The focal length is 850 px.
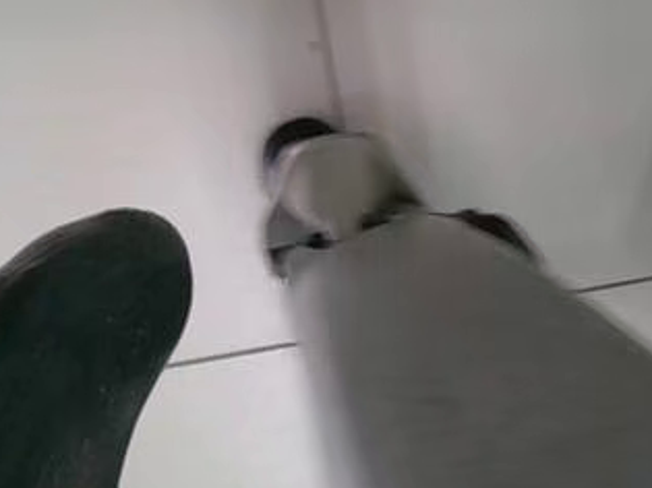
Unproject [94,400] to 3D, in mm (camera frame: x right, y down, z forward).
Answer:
(-21, 14, 78)

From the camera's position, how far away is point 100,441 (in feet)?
0.26

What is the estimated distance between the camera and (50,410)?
71 mm

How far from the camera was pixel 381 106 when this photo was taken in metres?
0.57

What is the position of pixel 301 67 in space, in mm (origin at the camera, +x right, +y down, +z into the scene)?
(-16, -120, 567)

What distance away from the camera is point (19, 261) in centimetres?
8.4

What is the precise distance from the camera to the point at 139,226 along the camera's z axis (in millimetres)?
98

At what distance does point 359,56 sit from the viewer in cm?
56.8

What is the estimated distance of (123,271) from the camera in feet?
0.30

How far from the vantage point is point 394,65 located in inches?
22.43

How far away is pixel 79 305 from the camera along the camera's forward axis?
8.1cm

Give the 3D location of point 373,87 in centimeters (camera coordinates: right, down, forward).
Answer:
(3.3, -10.7, 57.1)
